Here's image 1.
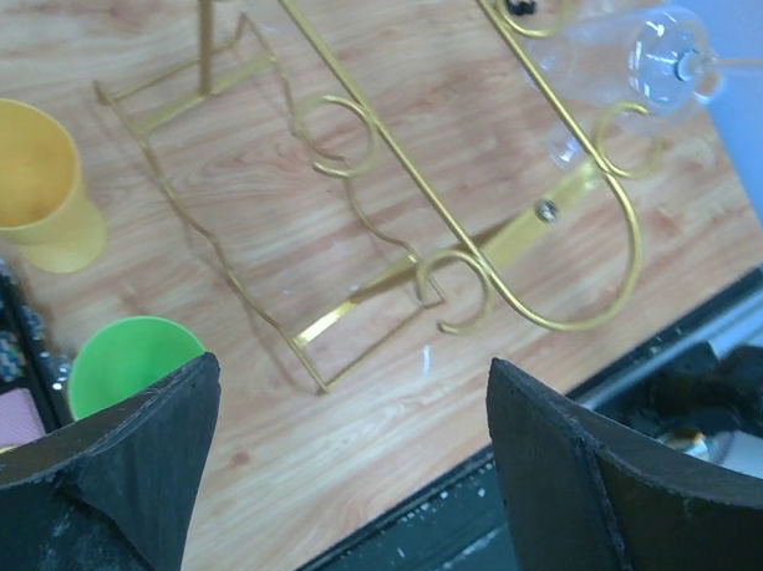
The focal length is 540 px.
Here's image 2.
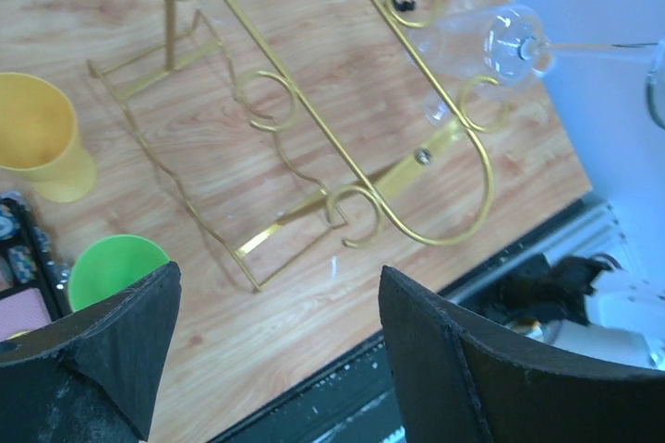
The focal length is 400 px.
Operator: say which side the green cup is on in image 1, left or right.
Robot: Left
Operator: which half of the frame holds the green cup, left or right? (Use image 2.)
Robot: Left
